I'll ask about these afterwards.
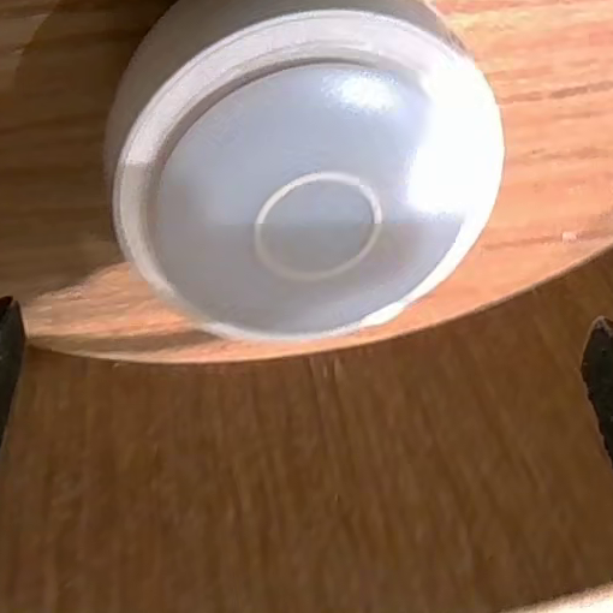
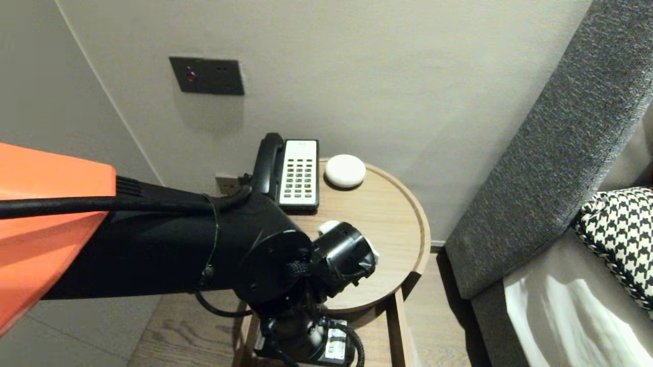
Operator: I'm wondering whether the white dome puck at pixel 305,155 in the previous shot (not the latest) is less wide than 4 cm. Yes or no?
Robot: No
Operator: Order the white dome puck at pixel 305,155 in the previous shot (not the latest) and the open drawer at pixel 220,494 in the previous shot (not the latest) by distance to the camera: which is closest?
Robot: the white dome puck
